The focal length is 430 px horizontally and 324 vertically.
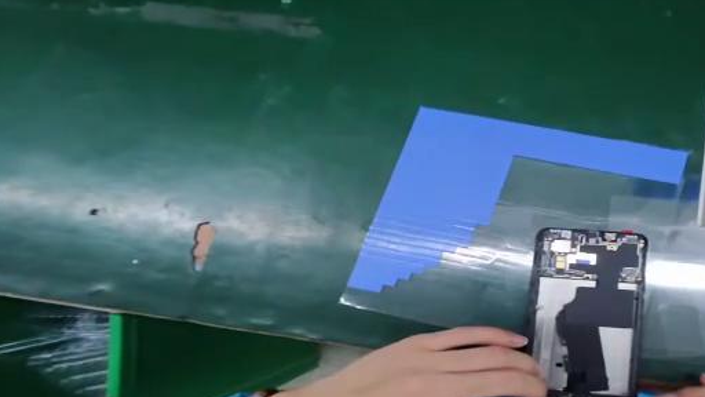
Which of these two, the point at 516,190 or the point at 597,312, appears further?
the point at 516,190

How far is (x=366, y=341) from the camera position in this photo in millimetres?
292

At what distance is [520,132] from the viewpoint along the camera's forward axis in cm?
30.9

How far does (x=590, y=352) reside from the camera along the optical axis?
0.234m

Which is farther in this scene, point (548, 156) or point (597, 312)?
point (548, 156)

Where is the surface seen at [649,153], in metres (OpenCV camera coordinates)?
(0.208, -0.047, 0.273)

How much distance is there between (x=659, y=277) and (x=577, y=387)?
11.2 centimetres

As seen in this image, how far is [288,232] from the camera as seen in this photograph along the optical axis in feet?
1.104

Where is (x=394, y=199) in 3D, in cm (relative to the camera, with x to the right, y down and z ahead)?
(3.1, 0.1, 32.0)

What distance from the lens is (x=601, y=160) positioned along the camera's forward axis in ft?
0.921

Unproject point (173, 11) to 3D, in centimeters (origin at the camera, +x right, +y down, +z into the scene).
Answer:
(-13.2, -19.3, 44.0)

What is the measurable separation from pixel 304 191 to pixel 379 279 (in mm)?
103

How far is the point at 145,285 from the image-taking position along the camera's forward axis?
359mm

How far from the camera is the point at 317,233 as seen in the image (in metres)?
0.329

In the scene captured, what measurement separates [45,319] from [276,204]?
0.624 meters

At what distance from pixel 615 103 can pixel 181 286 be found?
36.4 cm

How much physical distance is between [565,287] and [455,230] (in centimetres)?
9.3

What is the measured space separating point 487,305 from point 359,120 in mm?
204

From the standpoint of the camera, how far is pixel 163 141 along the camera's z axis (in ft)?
1.294

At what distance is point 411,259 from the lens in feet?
0.986
